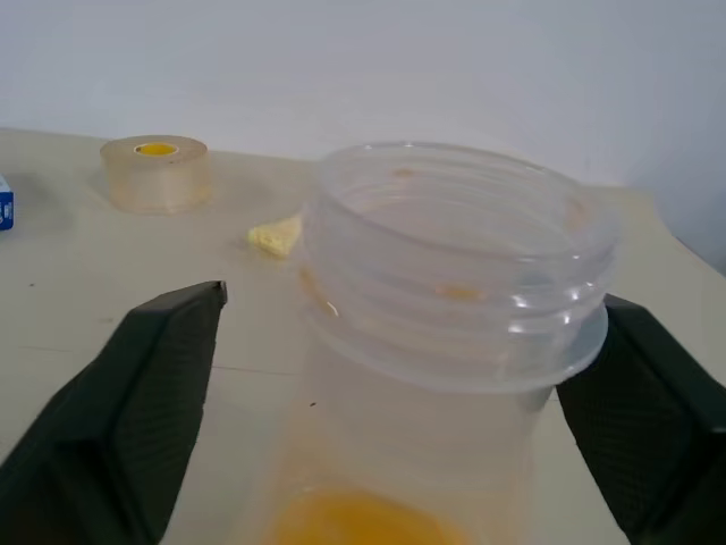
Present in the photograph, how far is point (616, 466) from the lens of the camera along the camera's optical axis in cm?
7.3

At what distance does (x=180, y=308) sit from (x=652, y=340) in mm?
79

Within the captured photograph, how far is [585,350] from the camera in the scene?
0.076 meters

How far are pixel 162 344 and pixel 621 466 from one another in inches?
2.99

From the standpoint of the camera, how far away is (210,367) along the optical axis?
0.092 meters

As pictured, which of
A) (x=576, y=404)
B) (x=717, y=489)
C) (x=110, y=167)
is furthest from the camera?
(x=110, y=167)

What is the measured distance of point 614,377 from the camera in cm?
7.3

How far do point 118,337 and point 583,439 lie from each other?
8.2 cm

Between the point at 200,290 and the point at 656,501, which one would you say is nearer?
the point at 656,501

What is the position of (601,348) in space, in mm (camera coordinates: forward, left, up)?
(76, -42, -13)

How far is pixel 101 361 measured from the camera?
64mm

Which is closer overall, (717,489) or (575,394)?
(717,489)

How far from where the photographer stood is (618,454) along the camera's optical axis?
0.072 meters

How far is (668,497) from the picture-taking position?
0.064 metres

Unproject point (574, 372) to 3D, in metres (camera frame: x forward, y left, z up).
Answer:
(0.078, -0.038, -0.018)

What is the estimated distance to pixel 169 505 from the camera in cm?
7.0
